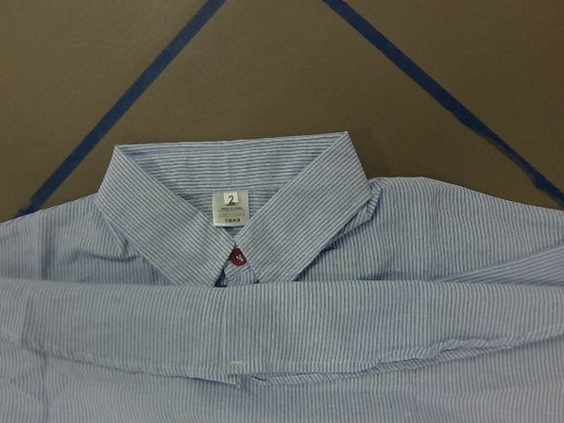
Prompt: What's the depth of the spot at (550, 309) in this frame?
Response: 28.3 cm from the camera.

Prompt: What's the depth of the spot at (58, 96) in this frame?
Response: 31.4 cm from the camera.

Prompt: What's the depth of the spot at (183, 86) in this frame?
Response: 31.2 cm from the camera.

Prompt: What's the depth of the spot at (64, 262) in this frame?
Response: 31.0 cm from the camera.

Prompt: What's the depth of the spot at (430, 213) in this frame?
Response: 30.4 cm from the camera.

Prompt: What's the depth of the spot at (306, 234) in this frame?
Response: 30.3 cm from the camera.

